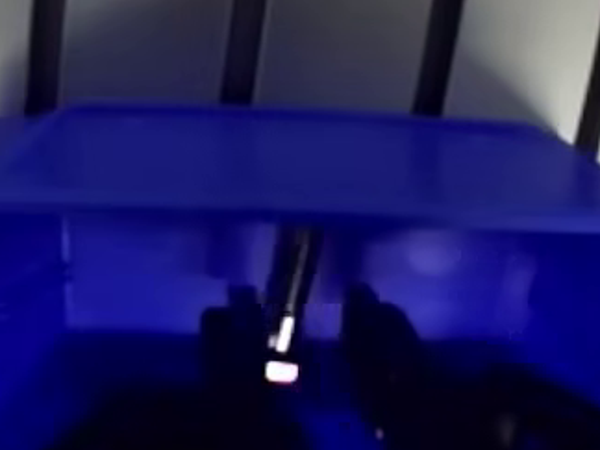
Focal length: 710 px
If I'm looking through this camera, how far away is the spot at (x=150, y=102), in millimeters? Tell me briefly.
It's 174 millimetres away.
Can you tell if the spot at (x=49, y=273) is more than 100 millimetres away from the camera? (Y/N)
Y
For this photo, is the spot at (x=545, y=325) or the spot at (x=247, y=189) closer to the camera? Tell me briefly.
The closer one is the spot at (x=247, y=189).
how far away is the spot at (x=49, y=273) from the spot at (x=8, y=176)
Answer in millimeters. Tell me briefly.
It's about 74 millimetres.
